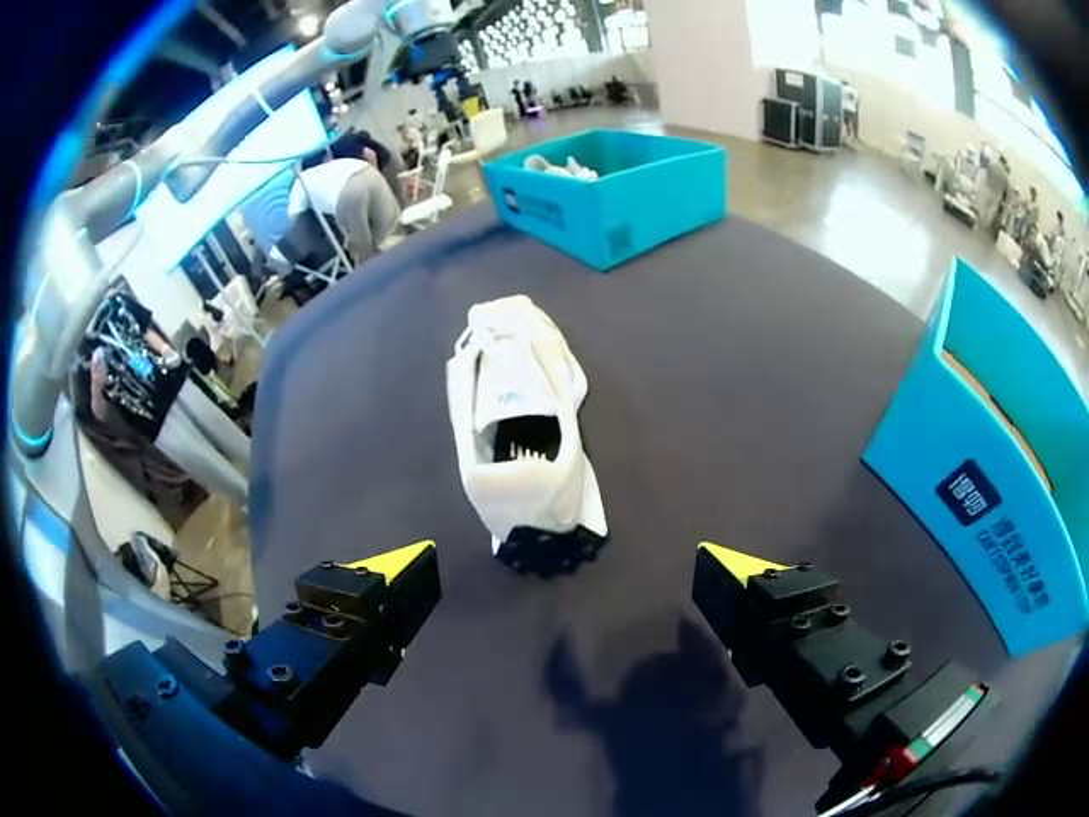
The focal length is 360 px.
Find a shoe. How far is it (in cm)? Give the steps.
Position in the image: (516, 382)
Opposite edges: (457, 445), (579, 429)
Span in the image = sqrt((579 - 457)^2 + (445 - 429)^2) = 123 px
Actual span: about 8.5 cm
Distance = focal length * actual span / span in the image = 360 * 8.5 / 123 = 24.9 cm
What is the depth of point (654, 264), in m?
0.478
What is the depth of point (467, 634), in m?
0.243
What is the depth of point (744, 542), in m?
0.247
